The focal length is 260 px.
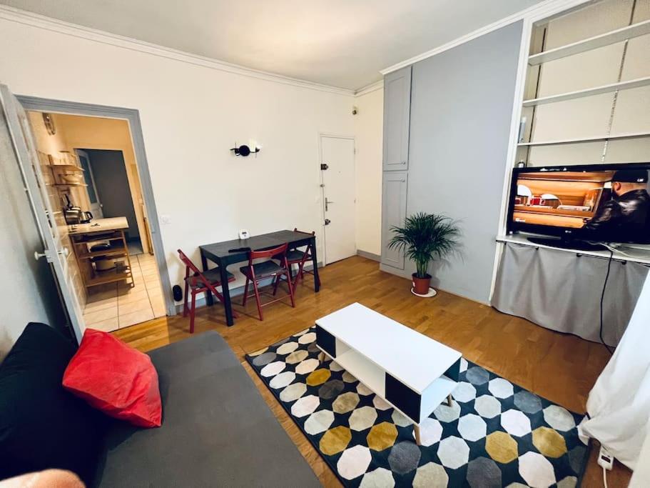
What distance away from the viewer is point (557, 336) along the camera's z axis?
2.38m

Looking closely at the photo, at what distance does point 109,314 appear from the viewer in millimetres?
3049

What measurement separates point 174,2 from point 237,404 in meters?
2.73

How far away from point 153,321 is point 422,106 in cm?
396

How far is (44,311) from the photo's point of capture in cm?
179

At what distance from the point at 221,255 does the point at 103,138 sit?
4.24 m

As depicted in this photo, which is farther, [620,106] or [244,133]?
[244,133]

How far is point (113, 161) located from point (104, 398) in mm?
7204

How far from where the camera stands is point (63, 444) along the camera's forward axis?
34.6 inches

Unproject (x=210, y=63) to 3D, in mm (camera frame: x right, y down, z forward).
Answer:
(-1253, -1973, 2904)

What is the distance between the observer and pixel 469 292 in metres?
3.12

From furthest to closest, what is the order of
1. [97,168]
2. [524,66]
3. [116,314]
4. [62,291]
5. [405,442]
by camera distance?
[97,168] → [116,314] → [524,66] → [62,291] → [405,442]

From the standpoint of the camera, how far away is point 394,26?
7.99ft

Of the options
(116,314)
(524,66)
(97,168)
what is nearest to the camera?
(524,66)

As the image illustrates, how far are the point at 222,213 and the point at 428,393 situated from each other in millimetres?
2825

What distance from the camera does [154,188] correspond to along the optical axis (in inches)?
109

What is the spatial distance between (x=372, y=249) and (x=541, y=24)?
10.6ft

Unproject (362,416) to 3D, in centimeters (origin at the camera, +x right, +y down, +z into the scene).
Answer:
(23, 109, 166)

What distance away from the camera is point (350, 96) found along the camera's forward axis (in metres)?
4.21

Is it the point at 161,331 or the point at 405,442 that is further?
the point at 161,331

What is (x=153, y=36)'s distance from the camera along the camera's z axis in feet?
7.91

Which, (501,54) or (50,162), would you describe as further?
(50,162)

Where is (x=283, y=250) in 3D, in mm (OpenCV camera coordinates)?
(-450, 70, 2875)
